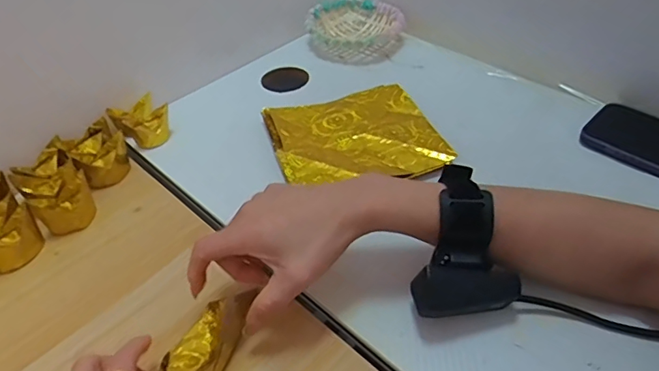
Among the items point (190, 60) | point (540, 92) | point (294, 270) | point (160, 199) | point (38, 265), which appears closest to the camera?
point (294, 270)

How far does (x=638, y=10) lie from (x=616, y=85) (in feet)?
0.478

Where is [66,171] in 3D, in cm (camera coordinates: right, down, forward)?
(-26.0, -1.3, 49.7)

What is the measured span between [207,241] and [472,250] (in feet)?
0.610

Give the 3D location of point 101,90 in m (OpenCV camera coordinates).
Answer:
(-0.265, -0.111, 0.585)

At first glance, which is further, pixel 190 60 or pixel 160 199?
pixel 190 60

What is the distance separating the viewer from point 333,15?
70.9cm

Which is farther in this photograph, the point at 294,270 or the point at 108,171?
the point at 108,171

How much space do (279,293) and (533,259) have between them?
177 mm

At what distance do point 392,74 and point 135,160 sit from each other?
323 millimetres

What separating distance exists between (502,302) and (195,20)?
633 millimetres

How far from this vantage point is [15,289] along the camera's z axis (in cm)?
43.5

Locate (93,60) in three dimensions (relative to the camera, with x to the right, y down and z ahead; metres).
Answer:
(-0.272, -0.143, 0.579)

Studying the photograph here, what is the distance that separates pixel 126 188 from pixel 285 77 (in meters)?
0.244

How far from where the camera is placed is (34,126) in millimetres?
566

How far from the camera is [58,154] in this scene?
509 millimetres

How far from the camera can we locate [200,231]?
463 millimetres

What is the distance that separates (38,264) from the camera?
17.86 inches

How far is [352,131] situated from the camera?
520 mm

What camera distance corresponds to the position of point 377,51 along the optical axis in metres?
0.660

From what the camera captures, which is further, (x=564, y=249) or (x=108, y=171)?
(x=108, y=171)

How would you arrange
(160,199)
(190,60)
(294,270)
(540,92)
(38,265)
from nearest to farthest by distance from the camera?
1. (294,270)
2. (38,265)
3. (160,199)
4. (540,92)
5. (190,60)

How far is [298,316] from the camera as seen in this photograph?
39.4cm
